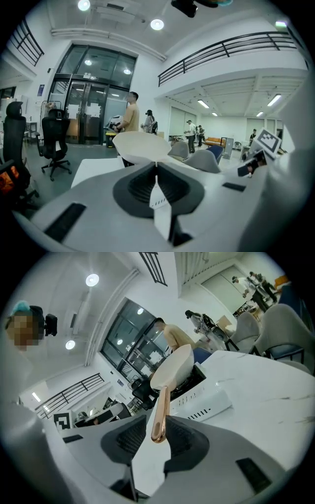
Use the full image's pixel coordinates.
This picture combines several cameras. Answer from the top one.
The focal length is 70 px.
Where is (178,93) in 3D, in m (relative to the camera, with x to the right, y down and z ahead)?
(0.957, -1.453, 3.082)

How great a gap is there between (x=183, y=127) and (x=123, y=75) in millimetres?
4650

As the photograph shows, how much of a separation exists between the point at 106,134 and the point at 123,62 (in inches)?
132.69

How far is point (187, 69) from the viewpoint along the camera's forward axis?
6.818 feet

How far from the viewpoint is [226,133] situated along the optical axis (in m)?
4.25

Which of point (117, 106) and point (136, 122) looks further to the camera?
point (117, 106)

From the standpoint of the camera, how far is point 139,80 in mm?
2964

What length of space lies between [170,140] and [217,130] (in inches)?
153.39

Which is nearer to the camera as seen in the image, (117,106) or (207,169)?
(207,169)

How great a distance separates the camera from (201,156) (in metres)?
0.83

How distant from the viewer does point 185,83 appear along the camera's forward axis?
1.99 m

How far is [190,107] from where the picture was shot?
481.0 centimetres

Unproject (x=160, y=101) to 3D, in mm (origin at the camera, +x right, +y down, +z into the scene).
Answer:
(189, -1218, 3623)

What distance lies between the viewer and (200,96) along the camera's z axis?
114.76 inches

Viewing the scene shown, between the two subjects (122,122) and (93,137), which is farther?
(93,137)

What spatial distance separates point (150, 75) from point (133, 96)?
2.56 m

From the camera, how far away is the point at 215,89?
2115 millimetres
